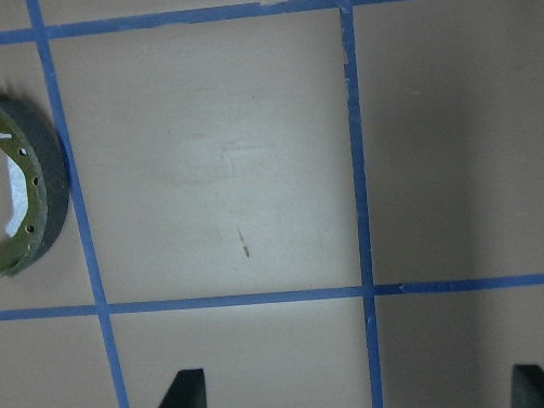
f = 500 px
the shoe located at x=27, y=196 side relative to gripper (left/right) ... Left.
TCP approach distance the shoe located at x=27, y=196 ... 25.5 cm.
